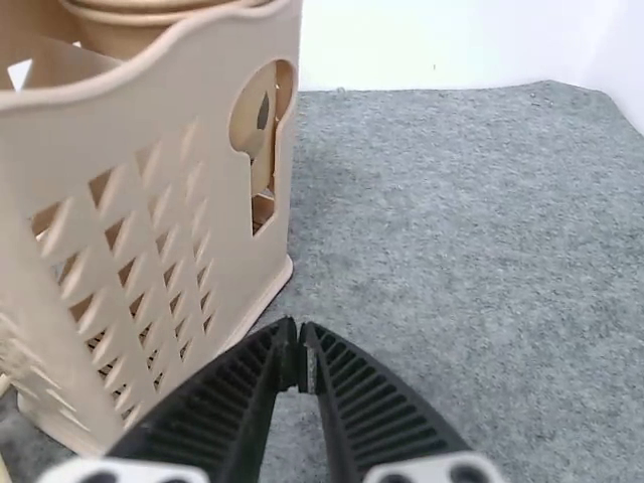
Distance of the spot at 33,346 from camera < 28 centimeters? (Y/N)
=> Y.
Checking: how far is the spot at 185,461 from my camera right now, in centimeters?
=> The camera is 7.8 centimeters from the spot at 185,461.
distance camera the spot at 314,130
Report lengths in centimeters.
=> 40.6 centimeters.
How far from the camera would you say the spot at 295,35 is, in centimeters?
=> It's 16.6 centimeters away.
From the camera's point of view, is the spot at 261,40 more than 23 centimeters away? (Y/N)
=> N.
